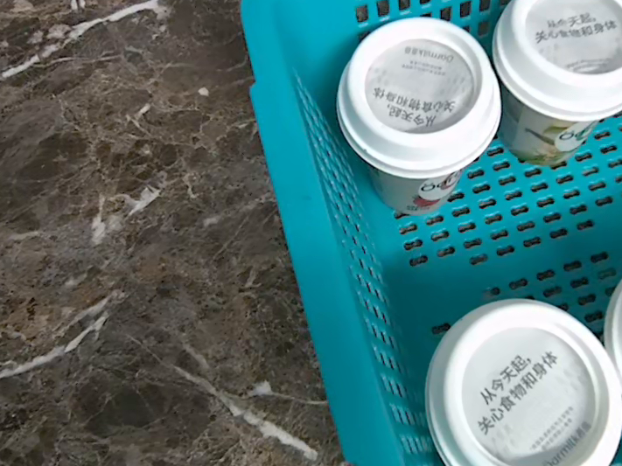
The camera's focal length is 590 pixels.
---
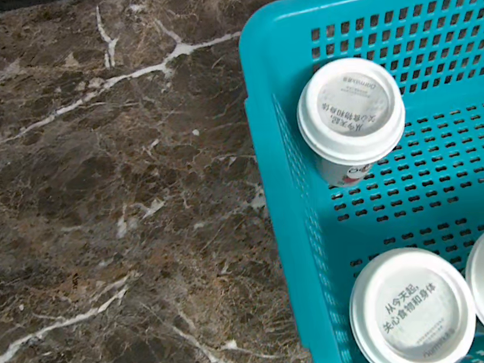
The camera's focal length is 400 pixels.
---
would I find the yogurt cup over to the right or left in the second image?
Right.
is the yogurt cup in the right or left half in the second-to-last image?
Right.
